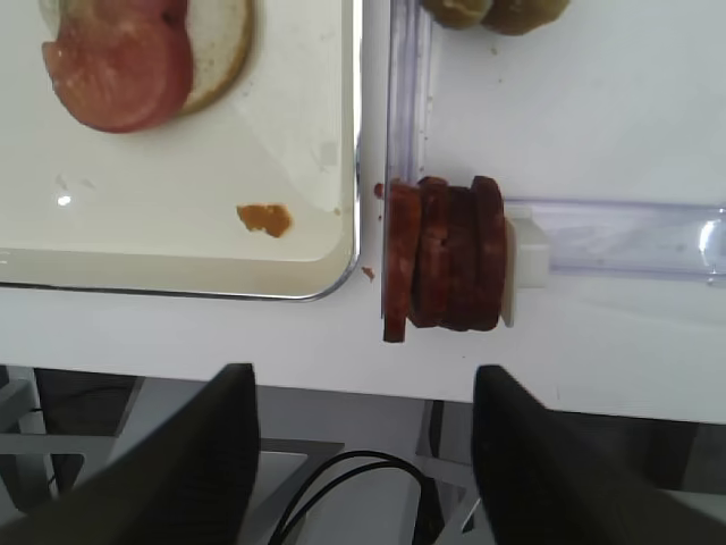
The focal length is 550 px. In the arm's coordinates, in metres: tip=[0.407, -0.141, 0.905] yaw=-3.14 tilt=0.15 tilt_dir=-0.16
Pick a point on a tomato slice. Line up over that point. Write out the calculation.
Tomato slice: pixel (119, 65)
Where the gripper would land: (394, 259)
Error right in the picture ≈ -0.116 m
Error up in the picture ≈ 0.059 m
Picture right, in the arm's axes = (cos(yaw), sin(yaw)) = (cos(-3.14), sin(-3.14)) = (-1.000, -0.002)
Picture up, in the arm's axes = (-sin(yaw), cos(yaw)) = (0.002, -1.000)
Move = error right × picture right + error up × picture up = -0.116 × (-1.000, -0.002) + 0.059 × (0.002, -1.000) = (0.116, -0.059) m
Target = tip + move = (0.407, -0.141) + (0.116, -0.059) = (0.523, -0.200) m
Distance to move = √(0.116² + (-0.059)²) = 0.130 m
Lined up to begin with (within 0.02 m)? 0.130 ≥ 0.02, so no
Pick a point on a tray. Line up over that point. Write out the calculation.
Tray: pixel (129, 212)
Where the gripper would land: (394, 259)
Error right in the picture ≈ -0.134 m
Error up in the picture ≈ -0.009 m, after correcting for the viewing angle (in raw pixels, the point is above the landing spot)
Picture right, in the arm's axes = (cos(yaw), sin(yaw)) = (cos(-3.14), sin(-3.14)) = (-1.000, -0.002)
Picture up, in the arm's axes = (-sin(yaw), cos(yaw)) = (0.002, -1.000)
Move = error right × picture right + error up × picture up = -0.134 × (-1.000, -0.002) + (-0.009) × (0.002, -1.000) = (0.134, 0.009) m
Target = tip + move = (0.407, -0.141) + (0.134, 0.009) = (0.541, -0.132) m
Distance to move = √(0.134² + 0.009²) = 0.134 m
Lined up to begin with (within 0.02 m)? 0.134 ≥ 0.02, so no
